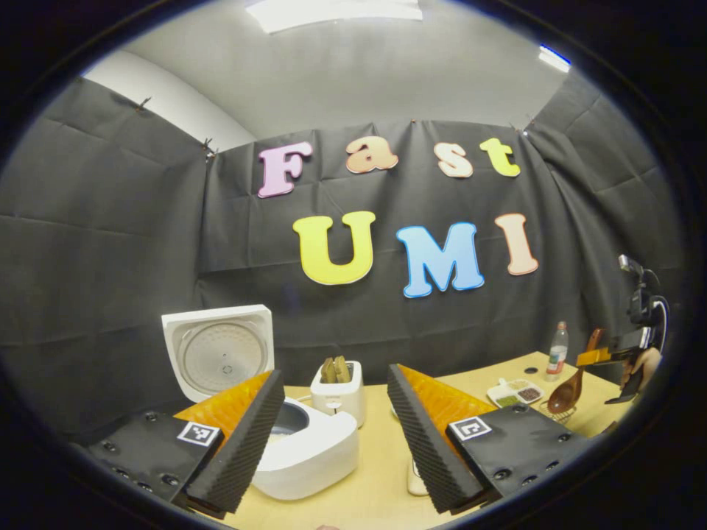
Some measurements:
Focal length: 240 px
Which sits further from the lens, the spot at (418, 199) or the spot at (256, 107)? The spot at (256, 107)
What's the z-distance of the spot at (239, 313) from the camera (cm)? Approximately 45.2 cm
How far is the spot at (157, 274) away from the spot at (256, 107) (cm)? Approximately 249.8 cm
